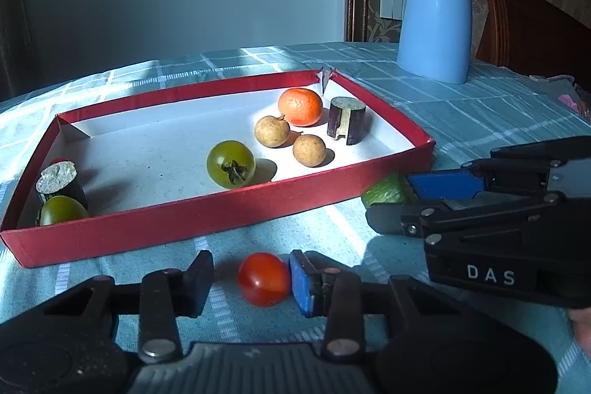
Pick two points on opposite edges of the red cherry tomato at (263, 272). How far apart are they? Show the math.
Actual span ~ 2.7 cm
Edge pixels: (263, 252), (263, 307)
Span in the image = 307 - 252 = 55 px
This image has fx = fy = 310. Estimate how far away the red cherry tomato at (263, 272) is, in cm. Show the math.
Distance = focal length * actual span / span in the image = 310 * 2.7 / 55 = 15.2 cm
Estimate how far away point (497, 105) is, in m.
0.383
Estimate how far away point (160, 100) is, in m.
0.318
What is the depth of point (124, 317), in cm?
13.8
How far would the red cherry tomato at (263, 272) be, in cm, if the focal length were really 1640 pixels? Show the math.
Distance = focal length * actual span / span in the image = 1640 * 2.7 / 55 = 80.5 cm
